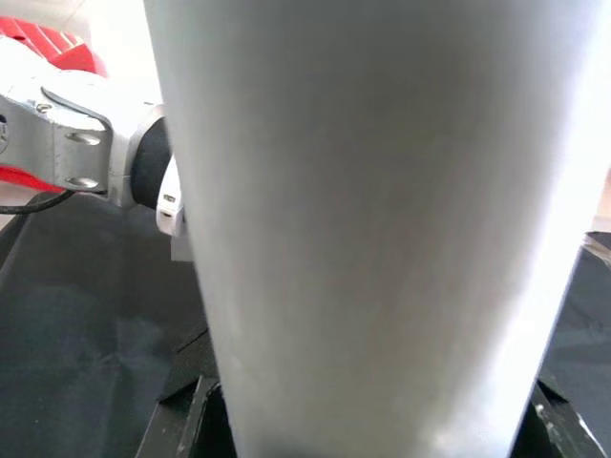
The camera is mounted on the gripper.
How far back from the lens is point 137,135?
The depth is 0.178 meters.
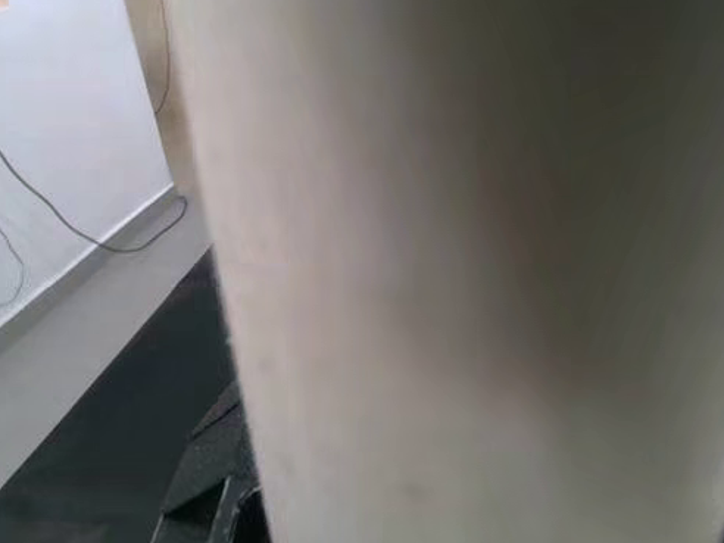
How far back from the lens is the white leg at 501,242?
The depth is 0.049 meters.
